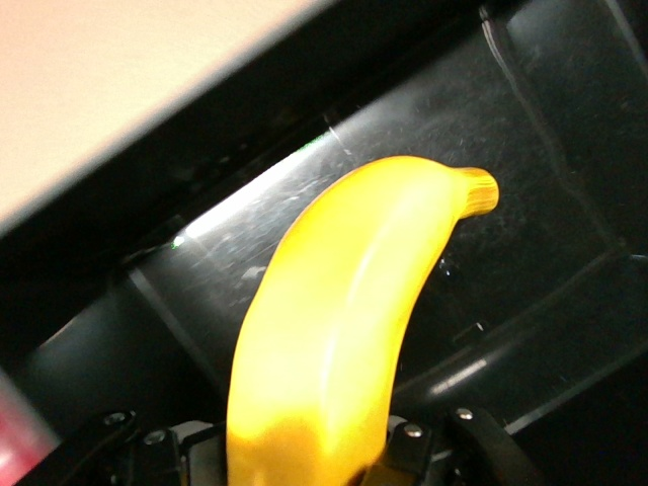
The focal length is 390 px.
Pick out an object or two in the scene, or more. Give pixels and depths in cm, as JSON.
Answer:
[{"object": "banana", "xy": [344, 315], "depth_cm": 9.5}]

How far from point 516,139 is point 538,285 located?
8.3 centimetres

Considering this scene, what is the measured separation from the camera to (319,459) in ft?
0.29

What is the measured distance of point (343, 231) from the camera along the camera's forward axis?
102mm

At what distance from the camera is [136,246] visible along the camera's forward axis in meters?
0.21

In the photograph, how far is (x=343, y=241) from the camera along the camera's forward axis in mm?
100

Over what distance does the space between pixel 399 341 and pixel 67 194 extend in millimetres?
113

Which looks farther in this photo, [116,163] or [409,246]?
[116,163]

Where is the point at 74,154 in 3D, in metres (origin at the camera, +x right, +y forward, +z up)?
(-0.136, 0.209, 0.050)

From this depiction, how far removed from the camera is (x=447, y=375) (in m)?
0.23

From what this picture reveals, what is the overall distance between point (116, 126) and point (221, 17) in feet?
0.26

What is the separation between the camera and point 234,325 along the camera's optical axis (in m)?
0.22

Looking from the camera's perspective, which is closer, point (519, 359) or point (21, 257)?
point (21, 257)

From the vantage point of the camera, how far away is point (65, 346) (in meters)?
0.15

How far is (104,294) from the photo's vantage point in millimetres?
194

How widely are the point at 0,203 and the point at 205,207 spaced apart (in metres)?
0.11

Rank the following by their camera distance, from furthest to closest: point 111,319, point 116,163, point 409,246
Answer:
1. point 111,319
2. point 116,163
3. point 409,246

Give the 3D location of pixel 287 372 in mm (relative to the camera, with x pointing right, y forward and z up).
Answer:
(-10, 95, -30)
